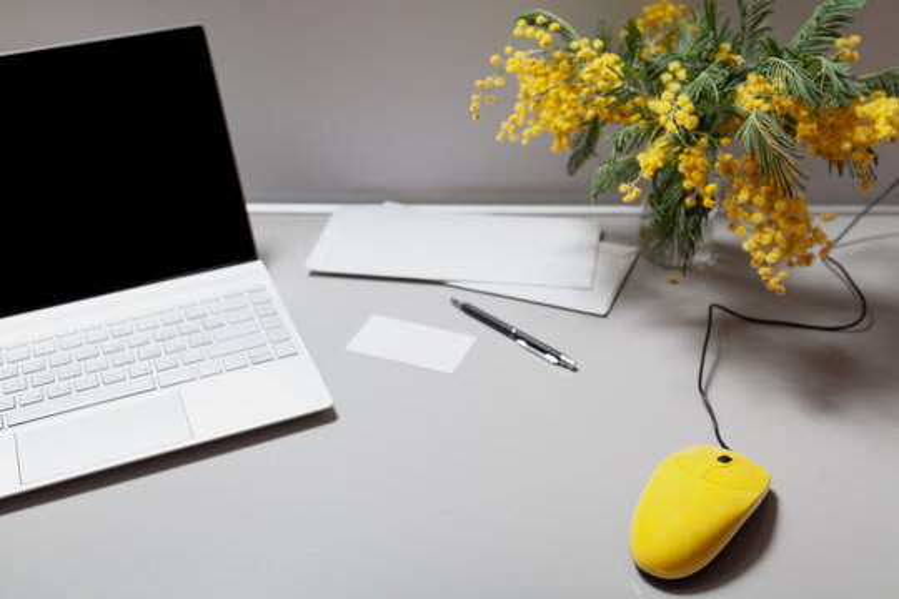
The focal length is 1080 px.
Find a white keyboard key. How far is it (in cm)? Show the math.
Position in the image: (80, 400)
Edge pixels: (7, 420), (153, 381)
Apparent size = √((153 - 7)² + (420 - 381)²) = 151 px
True size ≈ 10.5 cm
Distance from the camera = focal length · true size / apparent size = 1080 · 10.5 / 151 = 75.1 cm
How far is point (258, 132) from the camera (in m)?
0.982
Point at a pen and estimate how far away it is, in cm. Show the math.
Position in the image: (516, 335)
Edge pixels: (450, 298), (576, 368)
Apparent size = √((576 - 450)² + (368 - 298)²) = 144 px
True size ≈ 10.7 cm
Distance from the camera = focal length · true size / apparent size = 1080 · 10.7 / 144 = 80.2 cm
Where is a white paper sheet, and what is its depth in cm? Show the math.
Position in the image: (456, 245)
Edge pixels: (320, 242), (593, 252)
Apparent size = √((593 - 320)² + (252 - 242)²) = 273 px
True size ≈ 23.0 cm
Distance from the camera = focal length · true size / apparent size = 1080 · 23.0 / 273 = 91.0 cm
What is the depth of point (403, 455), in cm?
71.8
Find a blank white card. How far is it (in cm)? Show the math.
Position in the image: (412, 343)
Edge pixels: (355, 335), (466, 351)
Apparent size = √((466 - 355)² + (351 - 335)²) = 112 px
True size ≈ 8.5 cm
Distance from the camera = focal length · true size / apparent size = 1080 · 8.5 / 112 = 82.0 cm
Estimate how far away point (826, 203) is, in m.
0.968
